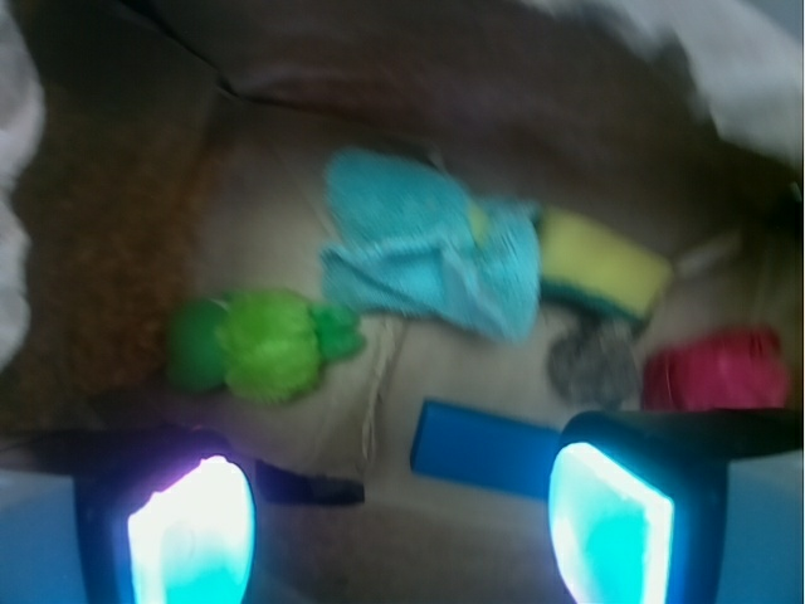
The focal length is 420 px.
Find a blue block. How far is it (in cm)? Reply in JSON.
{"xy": [484, 451], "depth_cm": 17.9}
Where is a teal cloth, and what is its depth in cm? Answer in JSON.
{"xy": [420, 252], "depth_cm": 13.3}
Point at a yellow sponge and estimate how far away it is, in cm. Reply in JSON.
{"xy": [601, 267], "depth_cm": 15.3}
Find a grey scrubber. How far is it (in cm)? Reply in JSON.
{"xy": [594, 363], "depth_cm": 16.7}
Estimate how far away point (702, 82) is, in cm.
6.7
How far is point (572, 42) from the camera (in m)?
0.127
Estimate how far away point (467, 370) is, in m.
0.188
